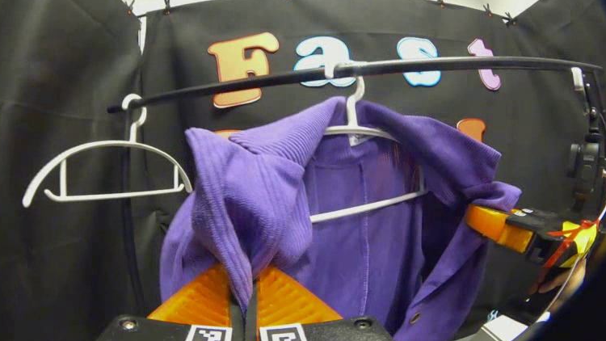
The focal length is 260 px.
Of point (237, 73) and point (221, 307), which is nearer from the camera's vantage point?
point (221, 307)

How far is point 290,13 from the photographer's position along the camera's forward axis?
926 mm

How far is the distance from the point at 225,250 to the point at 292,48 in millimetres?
992

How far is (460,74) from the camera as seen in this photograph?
2.926 ft

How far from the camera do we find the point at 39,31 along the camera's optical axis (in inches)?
10.75

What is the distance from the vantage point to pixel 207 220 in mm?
102

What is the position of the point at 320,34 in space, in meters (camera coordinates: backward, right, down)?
(-0.919, 0.099, -0.617)

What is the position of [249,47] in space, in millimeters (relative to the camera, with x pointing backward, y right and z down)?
(-909, -198, -559)

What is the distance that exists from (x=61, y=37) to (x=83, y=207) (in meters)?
0.560

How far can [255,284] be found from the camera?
0.112 metres

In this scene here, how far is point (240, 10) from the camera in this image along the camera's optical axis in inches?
36.48

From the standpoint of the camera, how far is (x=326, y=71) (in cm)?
28.2

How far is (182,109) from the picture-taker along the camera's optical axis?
3.083 ft

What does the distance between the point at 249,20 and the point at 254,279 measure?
1.147 m

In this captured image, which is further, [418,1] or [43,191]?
[418,1]

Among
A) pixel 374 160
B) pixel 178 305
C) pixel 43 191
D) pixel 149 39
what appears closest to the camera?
pixel 178 305

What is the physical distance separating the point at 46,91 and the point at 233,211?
0.651 meters

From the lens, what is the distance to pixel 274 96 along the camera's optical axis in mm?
902

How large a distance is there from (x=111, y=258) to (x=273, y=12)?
1269mm

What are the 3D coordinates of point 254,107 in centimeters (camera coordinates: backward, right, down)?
(-90.3, -17.5, -25.9)

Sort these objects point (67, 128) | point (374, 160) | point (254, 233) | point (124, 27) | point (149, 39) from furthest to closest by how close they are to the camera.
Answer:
point (149, 39) > point (124, 27) > point (67, 128) > point (374, 160) > point (254, 233)

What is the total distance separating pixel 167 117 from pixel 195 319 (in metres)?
1.034

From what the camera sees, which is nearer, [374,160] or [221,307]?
[221,307]
